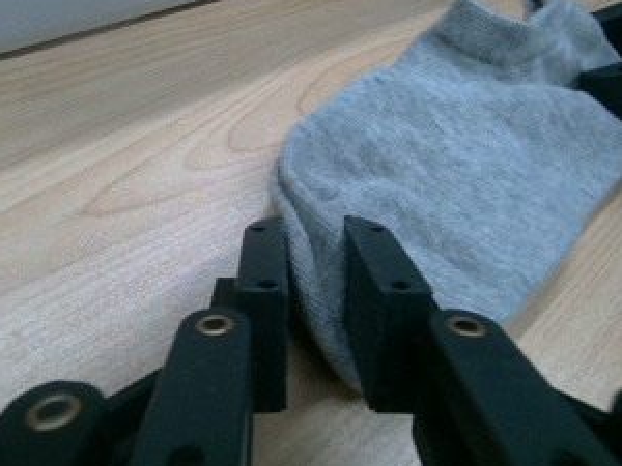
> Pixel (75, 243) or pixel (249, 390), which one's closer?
pixel (249, 390)
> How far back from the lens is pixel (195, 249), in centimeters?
11.4 cm
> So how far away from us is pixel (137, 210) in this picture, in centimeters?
11.5 cm
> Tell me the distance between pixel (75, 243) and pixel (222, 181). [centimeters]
4.3 cm
